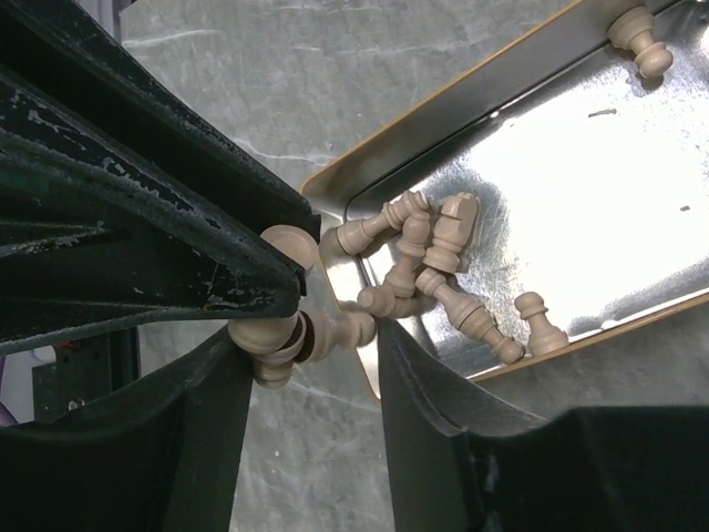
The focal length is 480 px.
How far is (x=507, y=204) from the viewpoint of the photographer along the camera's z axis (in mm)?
234

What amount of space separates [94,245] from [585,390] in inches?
8.11

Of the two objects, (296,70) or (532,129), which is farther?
(296,70)

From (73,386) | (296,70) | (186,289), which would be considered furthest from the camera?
(73,386)

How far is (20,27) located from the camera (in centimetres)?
6.9

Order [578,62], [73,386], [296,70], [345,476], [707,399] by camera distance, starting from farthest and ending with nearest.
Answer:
1. [73,386]
2. [296,70]
3. [345,476]
4. [578,62]
5. [707,399]

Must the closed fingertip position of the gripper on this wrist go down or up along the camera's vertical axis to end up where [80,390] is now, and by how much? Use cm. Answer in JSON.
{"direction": "down", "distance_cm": 7.9}

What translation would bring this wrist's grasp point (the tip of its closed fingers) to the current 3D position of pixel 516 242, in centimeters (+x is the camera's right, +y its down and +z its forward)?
(8.9, -2.9, 8.2)

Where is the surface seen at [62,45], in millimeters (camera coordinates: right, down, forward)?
(-46, -34, 73)

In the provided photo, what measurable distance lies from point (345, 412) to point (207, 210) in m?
0.21

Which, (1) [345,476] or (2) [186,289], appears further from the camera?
(1) [345,476]

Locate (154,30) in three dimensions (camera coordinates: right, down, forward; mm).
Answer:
(-158, -186, 369)

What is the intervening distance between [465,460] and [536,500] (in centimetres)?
1.1

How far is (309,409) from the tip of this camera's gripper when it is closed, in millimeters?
146

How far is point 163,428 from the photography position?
6.4cm

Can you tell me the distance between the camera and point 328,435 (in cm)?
27.2

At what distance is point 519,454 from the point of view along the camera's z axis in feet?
0.13

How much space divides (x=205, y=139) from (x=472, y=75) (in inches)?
5.70

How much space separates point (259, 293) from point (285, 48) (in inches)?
10.22

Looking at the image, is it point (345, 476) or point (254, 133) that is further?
point (254, 133)

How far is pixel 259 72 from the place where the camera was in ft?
1.03

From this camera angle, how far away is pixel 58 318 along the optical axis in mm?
90

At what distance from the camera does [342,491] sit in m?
0.27

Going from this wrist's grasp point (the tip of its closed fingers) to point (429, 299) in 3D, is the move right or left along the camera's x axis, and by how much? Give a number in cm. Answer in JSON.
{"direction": "right", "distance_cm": 5.0}

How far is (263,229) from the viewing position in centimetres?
10.2

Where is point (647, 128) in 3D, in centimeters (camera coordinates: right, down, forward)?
(12.5, -5.9, 20.9)

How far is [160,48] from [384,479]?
1.131 ft
